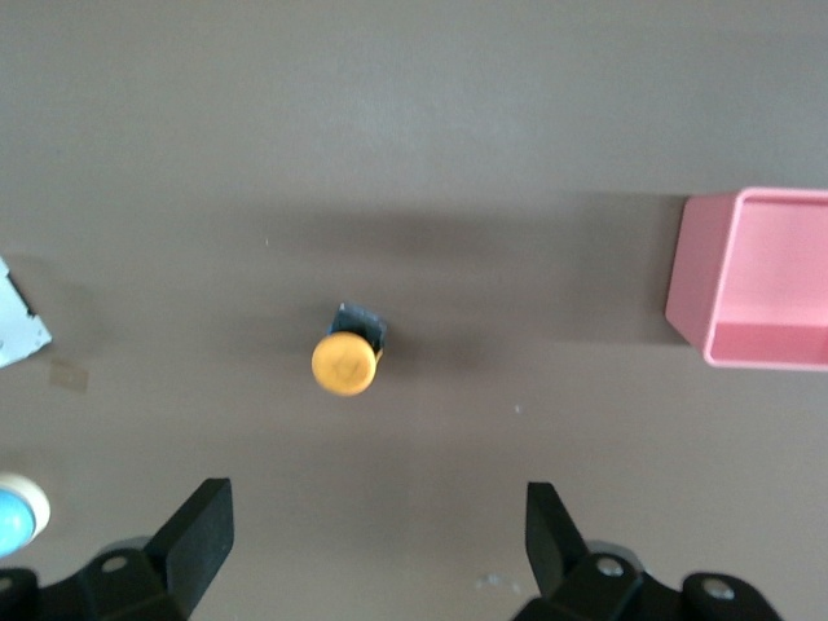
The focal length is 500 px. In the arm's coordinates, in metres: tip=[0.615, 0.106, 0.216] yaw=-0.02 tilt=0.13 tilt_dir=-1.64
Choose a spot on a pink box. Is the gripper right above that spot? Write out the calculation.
Pink box: pixel (692, 278)
Where the gripper would land: (401, 321)
Gap right in the image ≈ 0.196 m
Gap up in the image ≈ 0.038 m
Image right, in the arm's axes = (cos(yaw), sin(yaw)) = (cos(-0.02), sin(-0.02)) = (1.000, -0.020)
Image up, in the arm's axes = (-sin(yaw), cos(yaw)) = (0.020, 1.000)
Move = gap right × image right + gap up × image up = 0.196 × (1.000, -0.020) + 0.038 × (0.020, 1.000) = (0.197, 0.034) m
Target = tip + move = (0.615, 0.106) + (0.197, 0.034) = (0.812, 0.140) m
Distance to move = √(0.197² + 0.034²) = 0.200 m
Lined up (within 0.02 m)? 0.200 ≥ 0.02, so no
